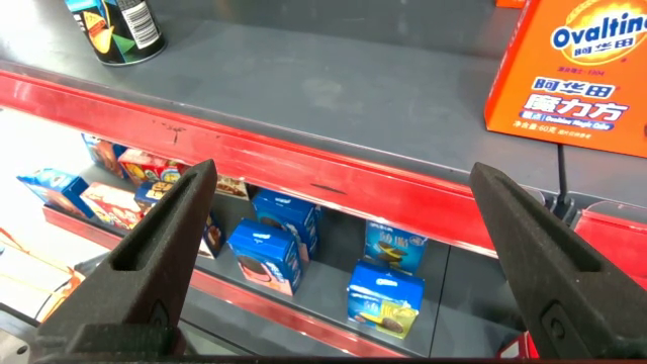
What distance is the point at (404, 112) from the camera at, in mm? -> It's about 243 millimeters away.
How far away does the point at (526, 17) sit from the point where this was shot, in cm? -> I'd say 17.1 centimeters.
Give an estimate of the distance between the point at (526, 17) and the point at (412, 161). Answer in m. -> Estimated: 0.096 meters.
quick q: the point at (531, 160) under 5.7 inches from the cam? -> nope
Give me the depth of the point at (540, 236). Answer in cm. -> That's 8.6 centimeters.
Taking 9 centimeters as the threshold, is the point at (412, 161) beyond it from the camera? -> yep
